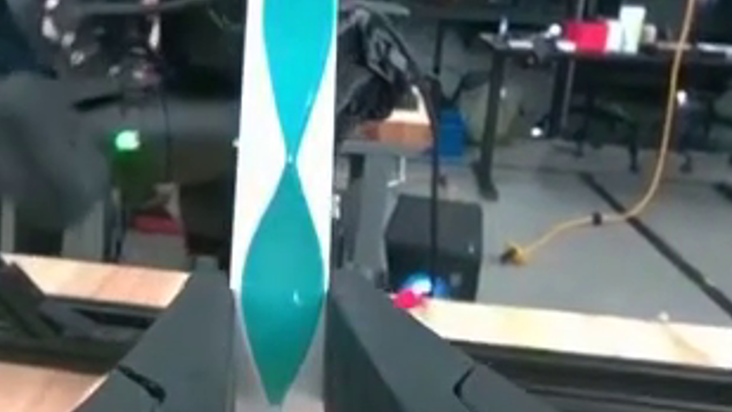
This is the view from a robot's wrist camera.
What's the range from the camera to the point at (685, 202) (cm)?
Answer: roughly 421.9 cm
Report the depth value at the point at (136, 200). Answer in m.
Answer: roughly 0.377 m
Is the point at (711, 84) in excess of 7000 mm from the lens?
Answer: no
